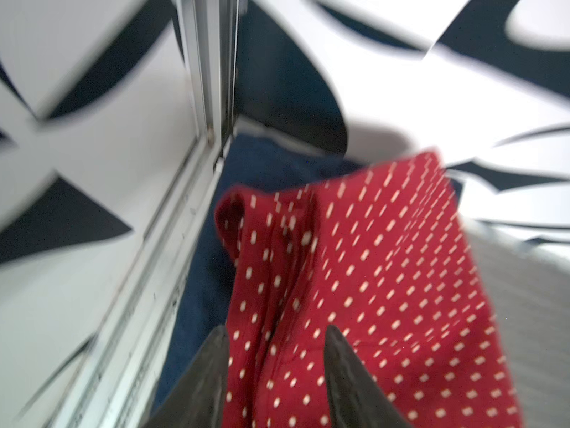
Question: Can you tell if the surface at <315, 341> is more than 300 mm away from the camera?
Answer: no

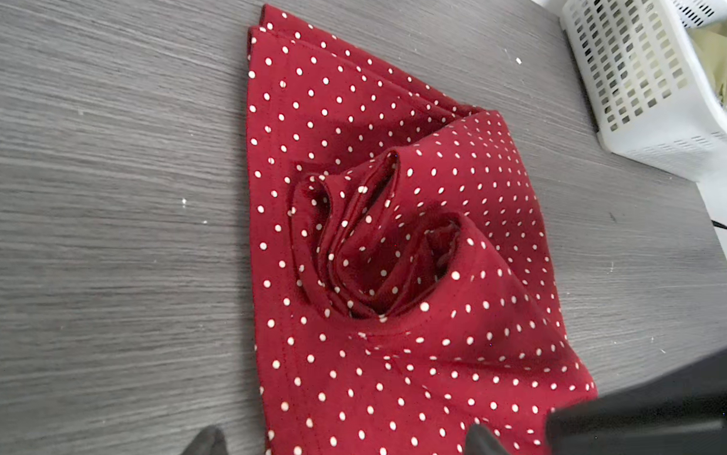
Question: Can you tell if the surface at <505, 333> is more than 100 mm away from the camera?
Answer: yes

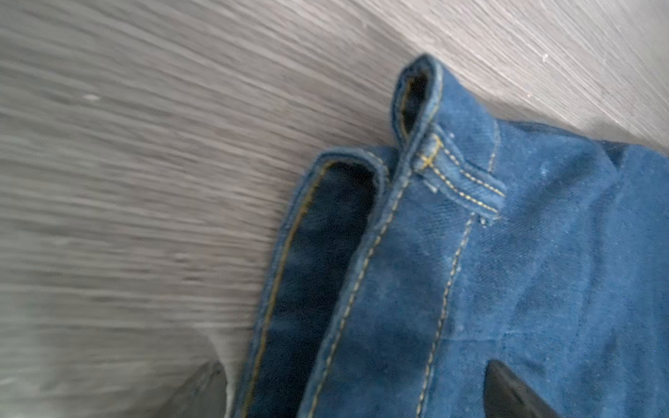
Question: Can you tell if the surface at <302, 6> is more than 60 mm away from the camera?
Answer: yes

